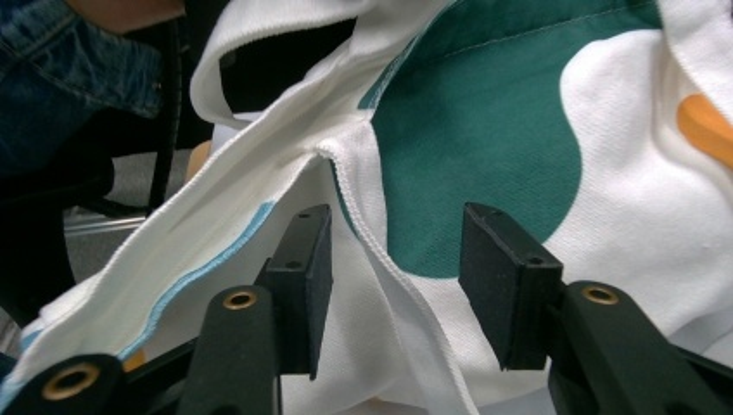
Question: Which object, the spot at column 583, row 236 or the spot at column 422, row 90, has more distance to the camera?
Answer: The spot at column 422, row 90 is deeper.

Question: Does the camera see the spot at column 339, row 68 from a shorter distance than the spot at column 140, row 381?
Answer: No

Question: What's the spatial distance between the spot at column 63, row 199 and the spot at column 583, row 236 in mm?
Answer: It comes to 376 millimeters.

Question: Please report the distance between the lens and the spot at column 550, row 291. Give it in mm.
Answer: About 71 millimeters.

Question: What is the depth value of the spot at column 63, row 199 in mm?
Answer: The camera is 311 millimeters from the spot at column 63, row 199.

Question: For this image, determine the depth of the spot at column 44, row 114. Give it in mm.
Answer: Somewhere near 235 millimeters.

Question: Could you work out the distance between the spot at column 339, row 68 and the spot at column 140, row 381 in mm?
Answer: I get 116 millimeters.

